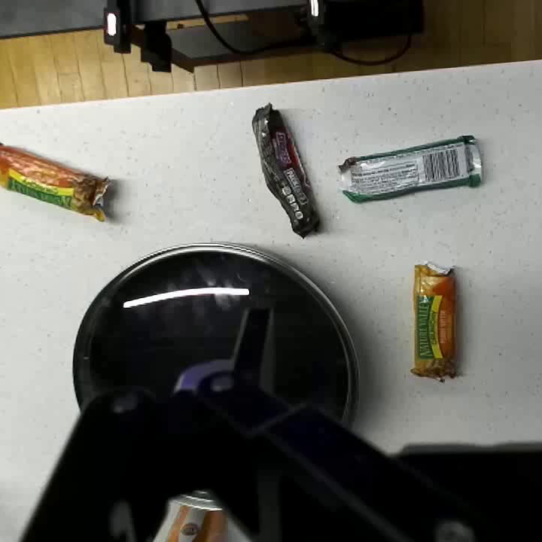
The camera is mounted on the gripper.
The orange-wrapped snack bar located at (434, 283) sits 53 centimeters from the camera.
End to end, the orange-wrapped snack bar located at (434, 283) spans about 11 centimeters.
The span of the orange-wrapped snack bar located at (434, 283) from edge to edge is 4 centimeters.
